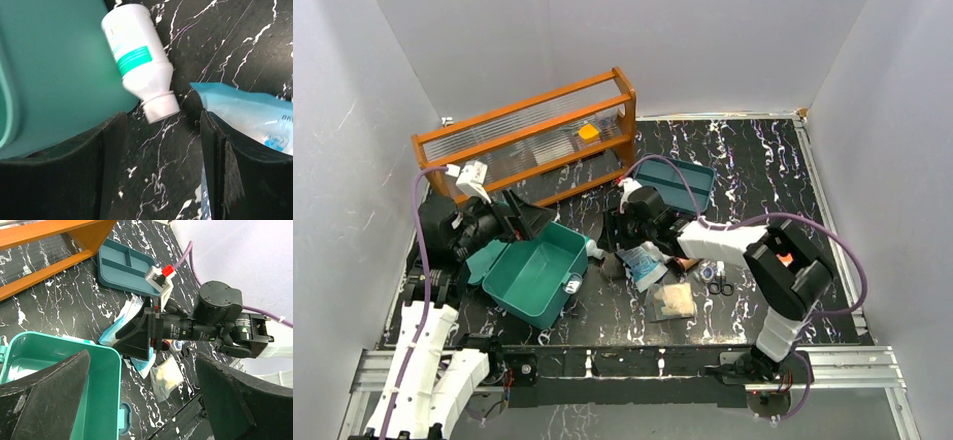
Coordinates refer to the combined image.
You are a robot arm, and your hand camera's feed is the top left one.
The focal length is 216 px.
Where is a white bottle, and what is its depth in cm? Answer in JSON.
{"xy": [139, 58], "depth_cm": 17.1}
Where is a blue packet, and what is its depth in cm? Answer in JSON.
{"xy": [256, 113], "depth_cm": 14.3}
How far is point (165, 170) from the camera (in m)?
0.215
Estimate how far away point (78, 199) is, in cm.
7.2
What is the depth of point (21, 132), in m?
0.121
